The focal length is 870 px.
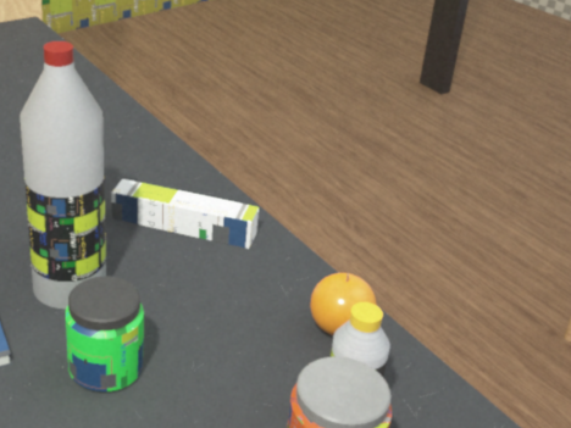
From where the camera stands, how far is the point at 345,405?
0.765 meters

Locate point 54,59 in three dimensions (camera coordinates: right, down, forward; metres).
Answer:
(-0.234, -0.157, 0.858)

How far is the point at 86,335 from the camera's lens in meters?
0.852

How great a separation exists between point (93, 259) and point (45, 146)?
16.0 cm

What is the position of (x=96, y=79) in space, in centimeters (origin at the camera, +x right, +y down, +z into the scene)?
(-33.7, -24.1, 152.2)

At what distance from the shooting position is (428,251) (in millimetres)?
2569

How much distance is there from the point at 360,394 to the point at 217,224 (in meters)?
0.407

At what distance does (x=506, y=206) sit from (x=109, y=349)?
2150 mm

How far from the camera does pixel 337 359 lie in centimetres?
81.3

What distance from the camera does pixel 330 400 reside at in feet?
2.519

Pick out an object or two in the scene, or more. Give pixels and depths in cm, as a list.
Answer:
- box (184,212): 112.8 cm
- jar (104,333): 85.2 cm
- bottle (64,179): 90.4 cm

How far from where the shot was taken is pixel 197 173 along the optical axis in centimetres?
128.2

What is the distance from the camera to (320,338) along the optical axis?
3.294 feet

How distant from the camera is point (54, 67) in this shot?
33.96 inches
